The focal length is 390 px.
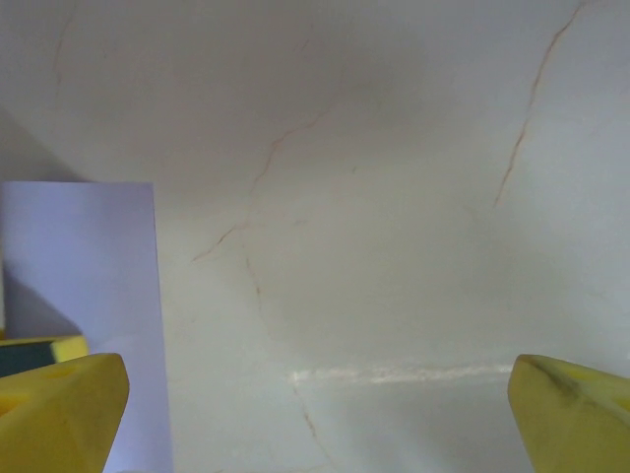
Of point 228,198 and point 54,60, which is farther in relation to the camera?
point 54,60

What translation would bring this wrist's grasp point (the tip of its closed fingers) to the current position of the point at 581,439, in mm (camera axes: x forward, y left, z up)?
(-23, -48, -4)

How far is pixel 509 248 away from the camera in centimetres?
15.3

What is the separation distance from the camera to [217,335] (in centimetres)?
22.1

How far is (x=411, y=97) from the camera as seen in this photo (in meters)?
0.160

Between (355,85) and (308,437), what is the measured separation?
17.8 cm

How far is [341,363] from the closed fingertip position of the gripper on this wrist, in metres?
0.102

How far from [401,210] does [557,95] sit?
0.232ft

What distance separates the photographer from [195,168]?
0.689 feet

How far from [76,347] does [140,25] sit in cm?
19.5

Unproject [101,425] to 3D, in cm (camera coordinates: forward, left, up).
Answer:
(8.6, 4.7, -4.2)

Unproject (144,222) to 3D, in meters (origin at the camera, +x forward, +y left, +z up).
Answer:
(0.231, 0.101, 0.009)

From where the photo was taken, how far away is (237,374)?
0.719 feet

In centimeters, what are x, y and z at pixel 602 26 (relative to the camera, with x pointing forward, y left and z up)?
(13.1, -9.9, 7.2)

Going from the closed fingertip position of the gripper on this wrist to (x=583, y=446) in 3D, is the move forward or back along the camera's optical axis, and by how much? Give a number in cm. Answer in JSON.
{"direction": "back", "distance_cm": 2.3}

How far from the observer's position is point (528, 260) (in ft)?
0.496

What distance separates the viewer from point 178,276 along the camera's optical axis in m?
0.226

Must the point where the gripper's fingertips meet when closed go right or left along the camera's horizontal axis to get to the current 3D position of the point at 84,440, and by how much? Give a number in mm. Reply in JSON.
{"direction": "left", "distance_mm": 49}

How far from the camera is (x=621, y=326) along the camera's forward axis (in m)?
0.142

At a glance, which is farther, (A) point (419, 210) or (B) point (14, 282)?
(B) point (14, 282)

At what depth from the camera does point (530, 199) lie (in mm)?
148

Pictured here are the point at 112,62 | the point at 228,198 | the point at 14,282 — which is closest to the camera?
the point at 228,198

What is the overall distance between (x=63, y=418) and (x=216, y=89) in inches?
6.55

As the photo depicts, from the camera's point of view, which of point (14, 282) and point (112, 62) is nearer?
point (112, 62)

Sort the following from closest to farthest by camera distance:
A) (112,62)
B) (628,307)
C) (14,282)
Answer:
(628,307), (112,62), (14,282)

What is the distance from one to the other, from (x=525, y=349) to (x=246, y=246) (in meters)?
0.136

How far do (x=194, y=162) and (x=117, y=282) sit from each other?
0.101 m
